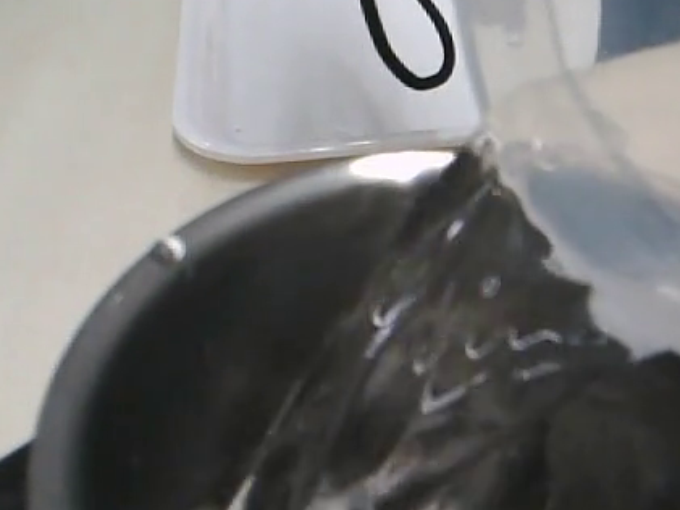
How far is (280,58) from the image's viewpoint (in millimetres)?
328

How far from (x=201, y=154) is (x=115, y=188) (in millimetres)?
29

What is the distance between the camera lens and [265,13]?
36.1cm

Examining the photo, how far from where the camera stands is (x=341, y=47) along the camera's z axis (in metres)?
0.34

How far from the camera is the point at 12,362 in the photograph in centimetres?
20.8

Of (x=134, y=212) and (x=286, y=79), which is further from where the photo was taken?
(x=286, y=79)

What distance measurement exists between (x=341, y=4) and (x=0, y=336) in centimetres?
22.5

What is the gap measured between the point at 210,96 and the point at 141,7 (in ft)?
0.32

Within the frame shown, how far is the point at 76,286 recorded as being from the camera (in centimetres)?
22.8

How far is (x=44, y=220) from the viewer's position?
0.823 feet

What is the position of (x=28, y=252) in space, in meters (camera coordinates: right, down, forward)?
(-0.090, -0.001, 0.239)

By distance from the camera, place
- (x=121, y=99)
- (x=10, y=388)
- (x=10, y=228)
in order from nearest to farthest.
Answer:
1. (x=10, y=388)
2. (x=10, y=228)
3. (x=121, y=99)

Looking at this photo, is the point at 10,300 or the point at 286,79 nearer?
the point at 10,300

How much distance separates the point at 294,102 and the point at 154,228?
0.274 feet

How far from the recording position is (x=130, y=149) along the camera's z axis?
11.00 inches

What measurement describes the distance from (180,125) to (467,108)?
0.346ft

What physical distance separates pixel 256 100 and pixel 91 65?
75mm

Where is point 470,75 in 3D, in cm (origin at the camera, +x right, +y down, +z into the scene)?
(5.3, -7.3, 31.6)

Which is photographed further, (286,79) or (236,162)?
(286,79)

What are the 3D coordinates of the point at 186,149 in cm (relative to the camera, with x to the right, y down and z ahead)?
(-5.3, -3.7, 27.9)

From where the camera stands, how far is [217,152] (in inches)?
10.39

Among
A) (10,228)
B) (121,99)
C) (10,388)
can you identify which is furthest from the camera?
(121,99)

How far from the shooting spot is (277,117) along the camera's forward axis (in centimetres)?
29.3
